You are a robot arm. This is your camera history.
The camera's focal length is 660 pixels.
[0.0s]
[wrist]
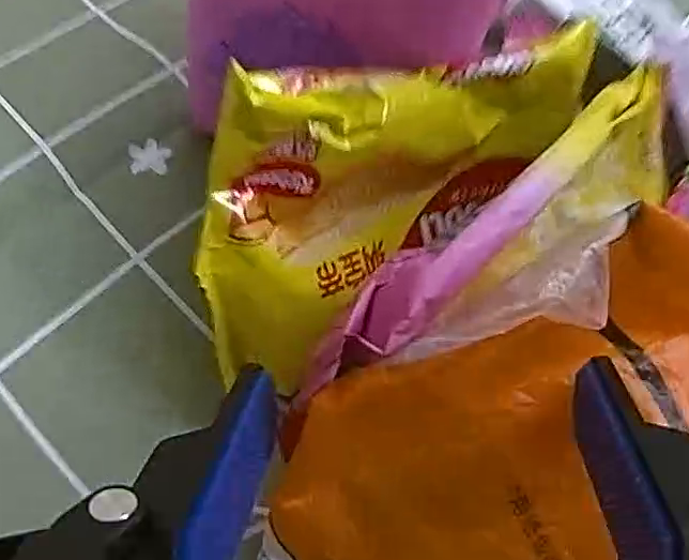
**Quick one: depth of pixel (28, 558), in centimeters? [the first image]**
7.5cm

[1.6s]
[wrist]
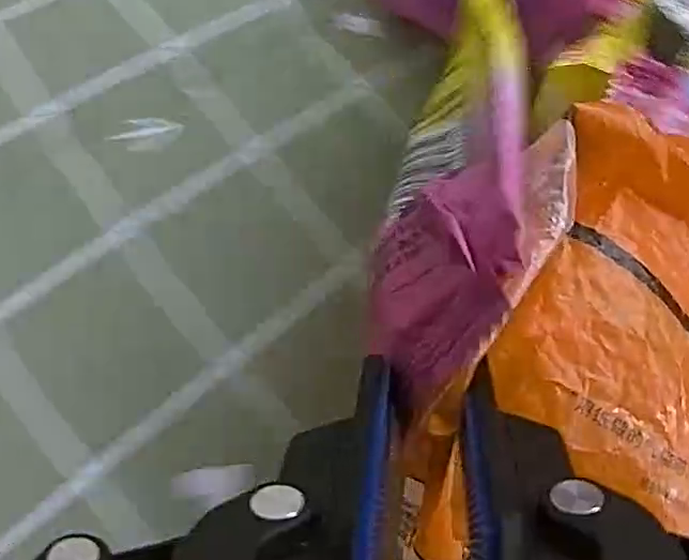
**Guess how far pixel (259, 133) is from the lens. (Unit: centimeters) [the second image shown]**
20.8cm

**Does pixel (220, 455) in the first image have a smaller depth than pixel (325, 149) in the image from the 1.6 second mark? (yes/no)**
yes

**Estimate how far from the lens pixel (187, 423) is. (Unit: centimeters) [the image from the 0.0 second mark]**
15.1cm

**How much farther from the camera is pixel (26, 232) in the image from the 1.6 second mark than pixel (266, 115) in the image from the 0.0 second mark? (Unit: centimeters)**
5.0cm

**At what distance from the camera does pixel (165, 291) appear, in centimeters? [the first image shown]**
16.6cm

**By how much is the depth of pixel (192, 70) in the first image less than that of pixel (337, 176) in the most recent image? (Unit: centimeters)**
3.9cm

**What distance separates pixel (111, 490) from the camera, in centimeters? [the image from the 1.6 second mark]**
15.2cm

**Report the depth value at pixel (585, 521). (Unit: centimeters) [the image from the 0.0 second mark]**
10.6cm

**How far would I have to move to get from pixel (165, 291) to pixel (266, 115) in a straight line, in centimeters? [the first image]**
6.6cm

